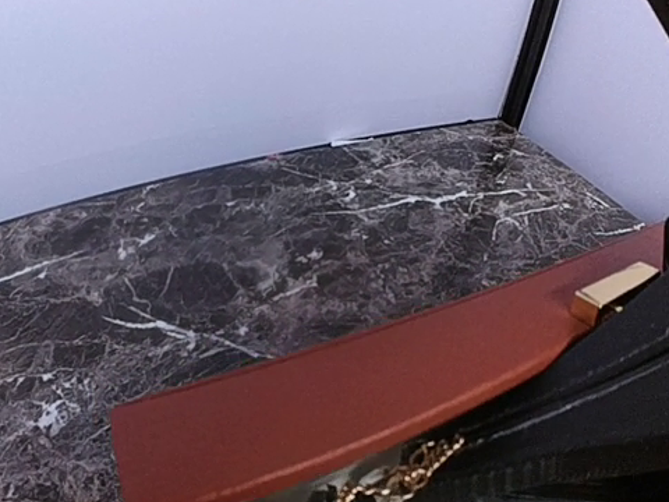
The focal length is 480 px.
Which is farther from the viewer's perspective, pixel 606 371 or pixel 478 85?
pixel 478 85

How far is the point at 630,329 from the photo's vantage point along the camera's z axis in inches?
3.20

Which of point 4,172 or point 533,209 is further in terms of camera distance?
point 533,209

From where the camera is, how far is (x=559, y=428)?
0.249 ft

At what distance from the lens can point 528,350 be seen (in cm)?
9.0

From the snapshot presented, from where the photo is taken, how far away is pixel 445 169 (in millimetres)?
586

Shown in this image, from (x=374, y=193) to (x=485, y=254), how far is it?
14.1 cm

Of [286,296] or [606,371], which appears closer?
[606,371]

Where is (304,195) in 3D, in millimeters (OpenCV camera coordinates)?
(-32, -58, 504)

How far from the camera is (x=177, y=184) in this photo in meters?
0.495

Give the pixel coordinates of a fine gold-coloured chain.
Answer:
(402, 474)

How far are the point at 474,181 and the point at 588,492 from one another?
517mm

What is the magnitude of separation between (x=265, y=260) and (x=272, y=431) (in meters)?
0.353

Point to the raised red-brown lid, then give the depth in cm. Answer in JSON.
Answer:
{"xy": [357, 399], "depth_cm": 8.2}

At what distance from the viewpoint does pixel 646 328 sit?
0.257ft

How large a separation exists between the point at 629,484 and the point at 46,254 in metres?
0.455

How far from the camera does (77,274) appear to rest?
37.9 cm

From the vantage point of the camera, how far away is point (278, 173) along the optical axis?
53.3 centimetres

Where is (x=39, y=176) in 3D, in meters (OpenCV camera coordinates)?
(-0.310, -0.079, 0.435)
